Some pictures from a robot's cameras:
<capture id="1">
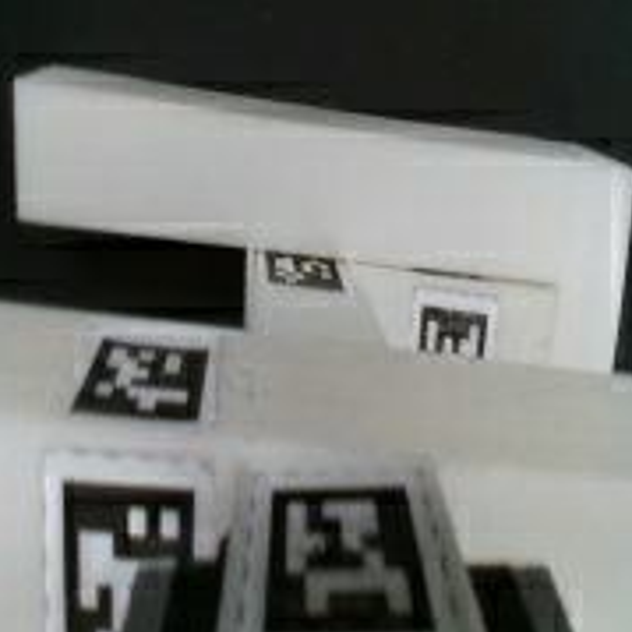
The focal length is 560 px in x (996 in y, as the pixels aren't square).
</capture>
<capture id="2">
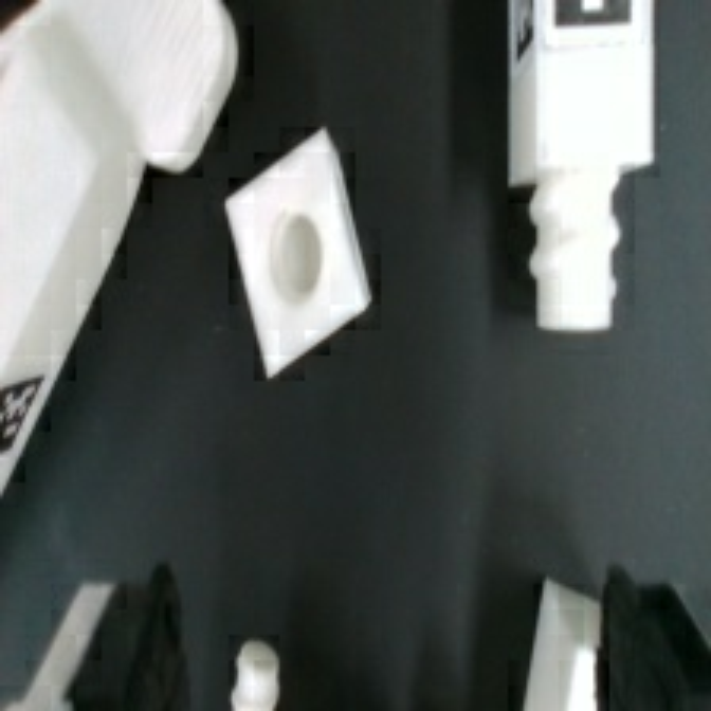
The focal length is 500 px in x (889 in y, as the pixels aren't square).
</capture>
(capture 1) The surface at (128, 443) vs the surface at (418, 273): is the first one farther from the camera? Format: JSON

{"result": false}

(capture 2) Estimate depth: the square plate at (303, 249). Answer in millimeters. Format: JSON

{"result_mm": 148}

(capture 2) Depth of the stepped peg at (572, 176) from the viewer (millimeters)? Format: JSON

{"result_mm": 139}

